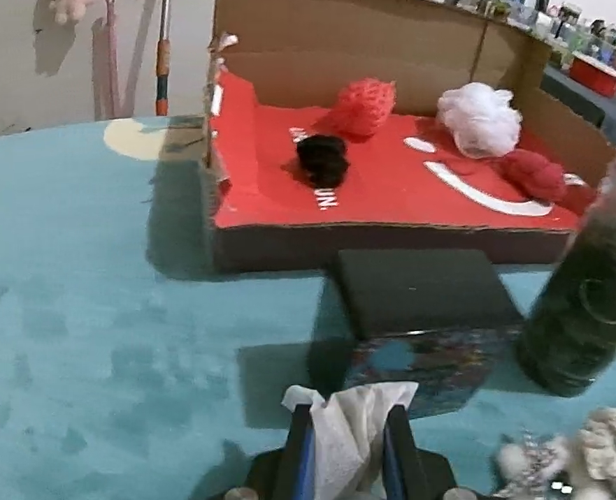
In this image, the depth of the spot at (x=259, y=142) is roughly thirty-five centimetres.
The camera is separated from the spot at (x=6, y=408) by fifteen centimetres.
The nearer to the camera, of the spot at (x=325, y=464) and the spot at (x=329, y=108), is the spot at (x=325, y=464).
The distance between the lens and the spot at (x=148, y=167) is thirty-two centimetres.
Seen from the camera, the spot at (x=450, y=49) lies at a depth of forty-one centimetres.
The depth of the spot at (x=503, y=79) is forty-four centimetres.
